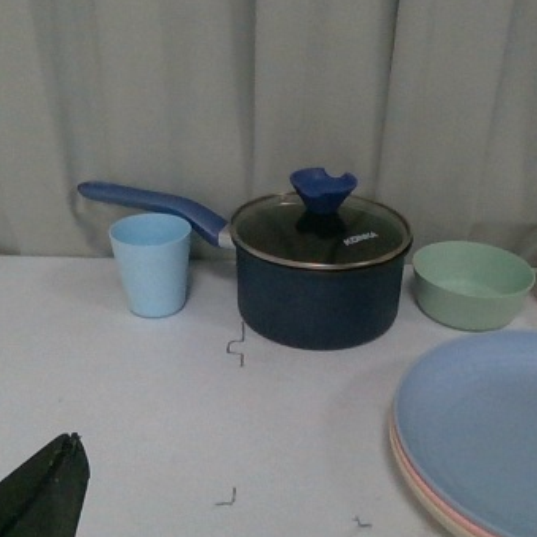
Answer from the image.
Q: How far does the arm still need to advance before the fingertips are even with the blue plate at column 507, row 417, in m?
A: 0.30 m.
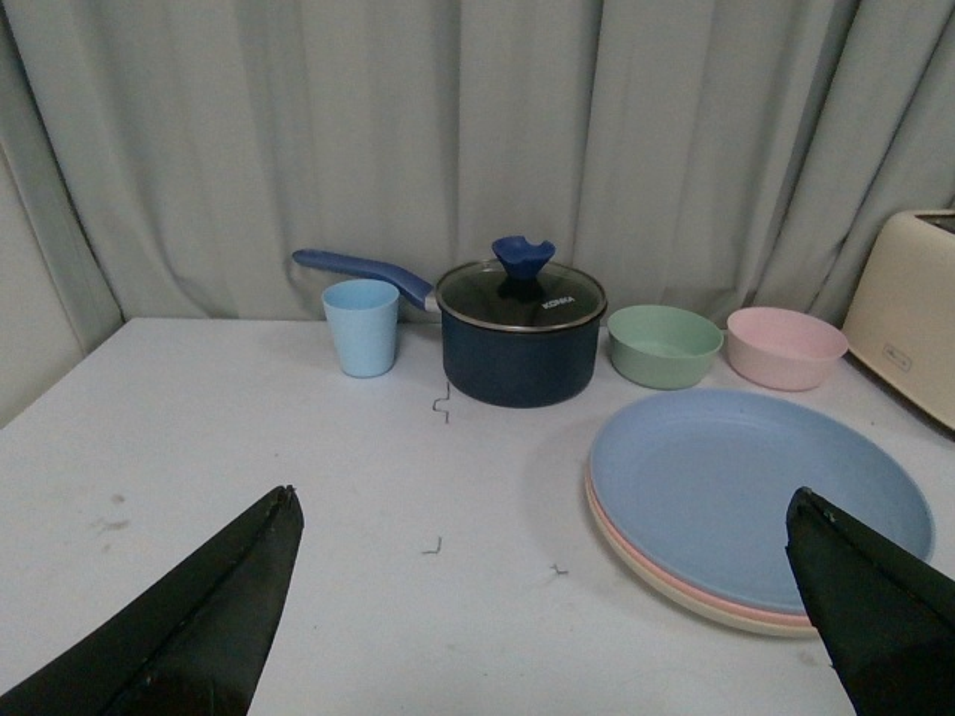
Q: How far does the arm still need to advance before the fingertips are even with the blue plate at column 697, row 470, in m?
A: 0.30 m.
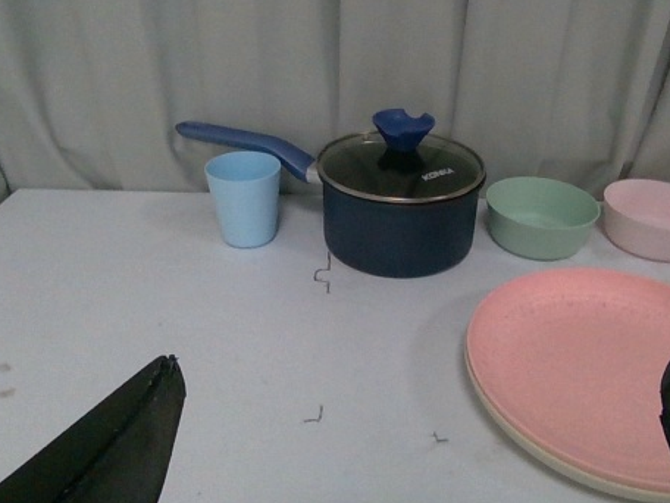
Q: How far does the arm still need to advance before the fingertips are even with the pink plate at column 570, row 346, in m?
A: 0.29 m.
